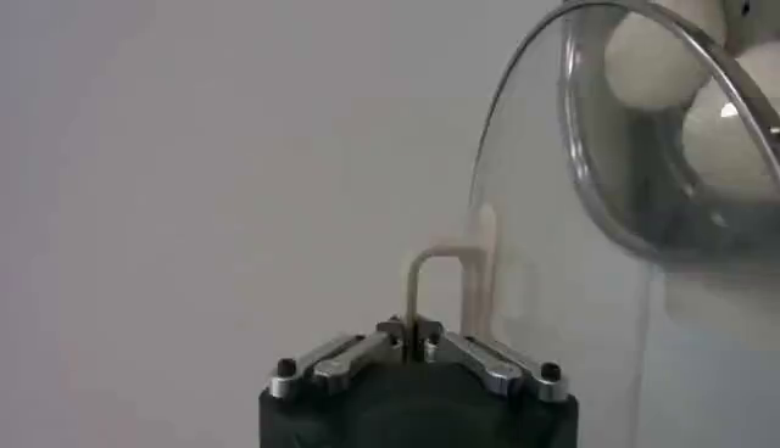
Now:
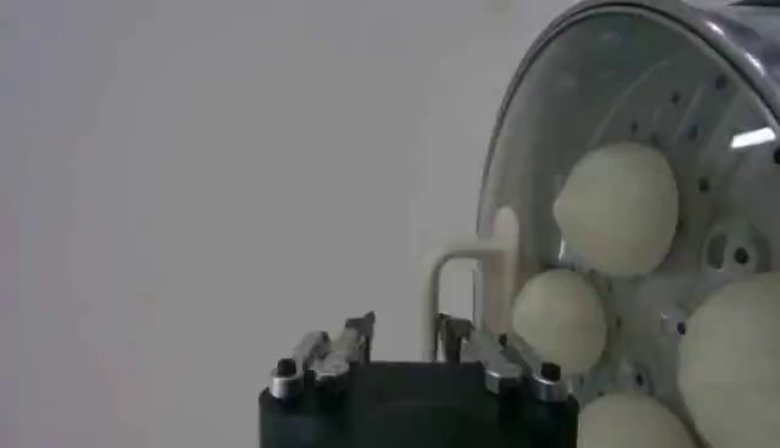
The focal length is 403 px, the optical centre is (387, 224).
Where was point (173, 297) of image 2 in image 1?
[232, 142]
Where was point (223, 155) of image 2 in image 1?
out of view
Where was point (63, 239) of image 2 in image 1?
[125, 83]
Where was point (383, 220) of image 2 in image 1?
[441, 57]
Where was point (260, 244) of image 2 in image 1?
[315, 84]
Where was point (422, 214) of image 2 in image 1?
[482, 49]
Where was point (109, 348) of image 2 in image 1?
[174, 193]
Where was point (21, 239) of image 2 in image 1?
[86, 83]
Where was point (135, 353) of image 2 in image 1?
[199, 198]
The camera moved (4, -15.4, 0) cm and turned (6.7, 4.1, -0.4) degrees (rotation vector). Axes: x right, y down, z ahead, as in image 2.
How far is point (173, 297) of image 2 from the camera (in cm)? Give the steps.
Same point in image 1: (232, 142)
Lens distortion: small
Without the rotation = (232, 142) rotated by (-6.7, -4.1, 0.4) degrees = (201, 187)
Shift in y = 187 − 297 = -110 px
Pixels from centre = 187 − 224 = -37 px
Depth = (focal length × move down − pixels from centre × move ahead) ÷ shift = (403 × (-15.4) − (-37) × 0) ÷ (-110) = (-6206.2 − 0) ÷ (-110) = -6206.2 ÷ (-110) = 56.4 cm
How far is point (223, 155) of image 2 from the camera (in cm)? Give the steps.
Same point in image 1: out of view, so can't triangulate
Depth ≈ 54.0 cm
